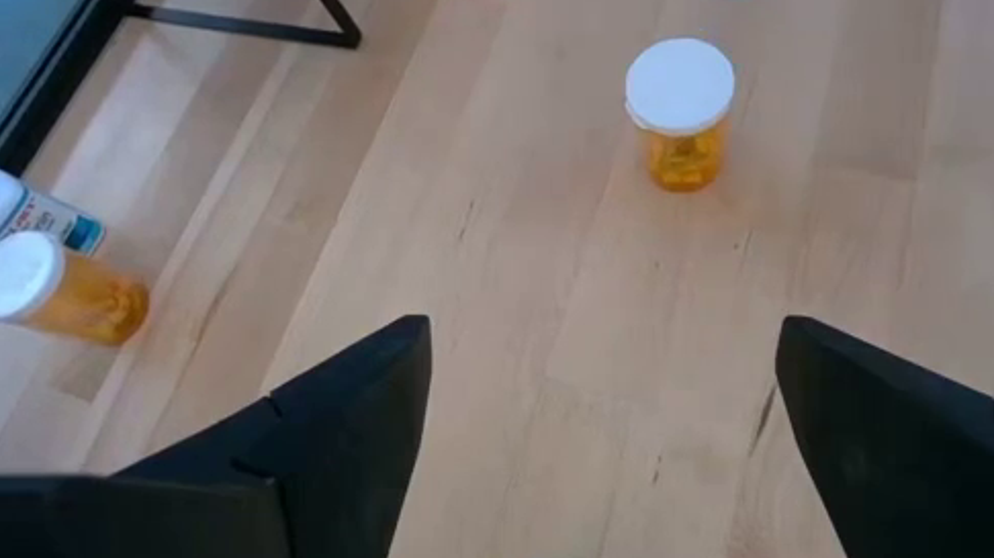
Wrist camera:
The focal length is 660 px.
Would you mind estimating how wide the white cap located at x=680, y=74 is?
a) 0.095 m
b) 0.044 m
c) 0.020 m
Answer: b
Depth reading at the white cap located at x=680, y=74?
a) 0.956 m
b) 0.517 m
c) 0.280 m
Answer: c
